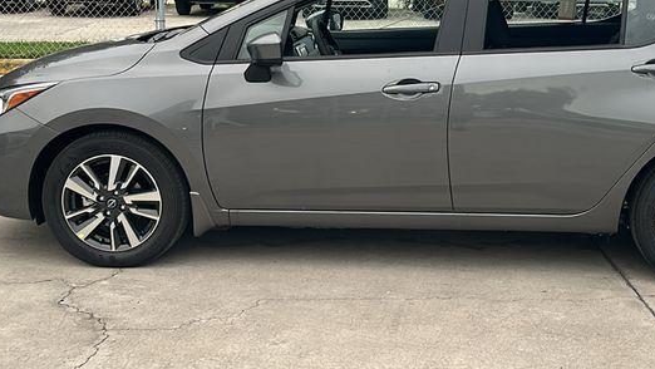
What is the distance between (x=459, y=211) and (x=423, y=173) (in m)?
0.26

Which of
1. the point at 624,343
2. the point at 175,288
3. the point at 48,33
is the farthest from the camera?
the point at 48,33

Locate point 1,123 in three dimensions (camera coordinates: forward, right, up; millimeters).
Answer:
(4807, -1578, 304)

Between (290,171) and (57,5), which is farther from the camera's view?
(57,5)

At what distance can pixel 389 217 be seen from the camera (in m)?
4.64

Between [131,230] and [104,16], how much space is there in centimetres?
1418

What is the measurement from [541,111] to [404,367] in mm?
1412

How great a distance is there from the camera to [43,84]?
477 centimetres

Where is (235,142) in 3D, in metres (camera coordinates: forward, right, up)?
(4.58, -0.43, 0.20)

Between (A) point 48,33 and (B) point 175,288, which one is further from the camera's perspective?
(A) point 48,33

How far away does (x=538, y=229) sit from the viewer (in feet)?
14.9

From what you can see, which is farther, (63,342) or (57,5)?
(57,5)

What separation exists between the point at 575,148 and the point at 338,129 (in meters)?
1.12

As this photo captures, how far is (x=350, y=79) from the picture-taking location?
450 centimetres

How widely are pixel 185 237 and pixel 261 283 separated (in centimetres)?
86

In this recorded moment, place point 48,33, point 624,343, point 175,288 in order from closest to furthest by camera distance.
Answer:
point 624,343 → point 175,288 → point 48,33

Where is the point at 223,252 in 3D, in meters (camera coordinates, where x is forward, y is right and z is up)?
(5.09, -0.54, -0.35)

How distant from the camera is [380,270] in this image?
15.7 ft

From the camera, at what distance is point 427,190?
178 inches

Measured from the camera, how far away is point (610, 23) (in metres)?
4.49

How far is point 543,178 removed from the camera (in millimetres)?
4405

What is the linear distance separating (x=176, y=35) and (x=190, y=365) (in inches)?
74.1

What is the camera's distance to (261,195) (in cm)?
466
